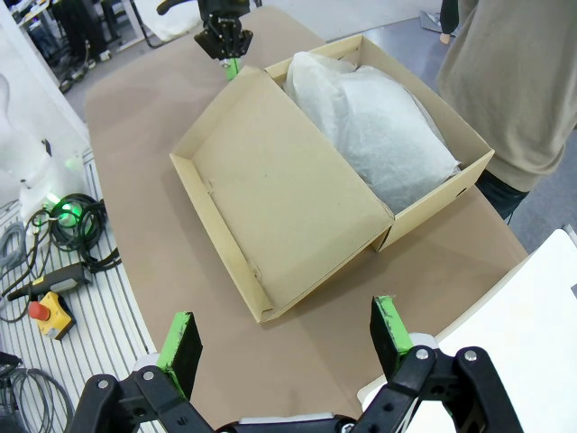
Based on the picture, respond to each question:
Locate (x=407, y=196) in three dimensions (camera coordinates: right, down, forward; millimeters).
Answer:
(174, -40, 459)

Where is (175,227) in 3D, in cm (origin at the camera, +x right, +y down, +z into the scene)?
(-19.1, 0.8, 52.6)

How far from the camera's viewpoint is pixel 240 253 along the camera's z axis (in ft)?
1.608

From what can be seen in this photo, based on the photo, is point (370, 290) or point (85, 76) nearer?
point (370, 290)

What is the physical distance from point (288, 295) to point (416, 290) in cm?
18.8

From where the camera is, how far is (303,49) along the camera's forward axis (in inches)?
27.66

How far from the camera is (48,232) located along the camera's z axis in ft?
2.042

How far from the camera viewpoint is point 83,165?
78.3 cm

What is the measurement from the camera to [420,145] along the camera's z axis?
0.426m

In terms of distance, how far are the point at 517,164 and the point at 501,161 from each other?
4.1 cm

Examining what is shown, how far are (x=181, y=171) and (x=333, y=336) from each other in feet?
1.182

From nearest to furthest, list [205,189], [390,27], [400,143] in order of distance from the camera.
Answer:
[400,143] → [205,189] → [390,27]

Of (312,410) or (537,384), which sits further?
(312,410)

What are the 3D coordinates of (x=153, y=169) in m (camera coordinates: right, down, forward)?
(-0.259, -0.103, 0.583)

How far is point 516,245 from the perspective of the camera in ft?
1.517

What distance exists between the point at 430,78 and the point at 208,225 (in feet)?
6.803

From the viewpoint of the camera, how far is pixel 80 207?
0.687m

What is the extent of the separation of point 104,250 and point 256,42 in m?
0.626

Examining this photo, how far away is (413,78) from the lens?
48.5 centimetres

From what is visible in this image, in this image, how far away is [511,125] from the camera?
0.500 m

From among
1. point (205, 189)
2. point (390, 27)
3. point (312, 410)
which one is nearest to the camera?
point (312, 410)

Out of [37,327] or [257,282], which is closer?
[257,282]

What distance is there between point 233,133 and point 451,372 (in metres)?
0.495
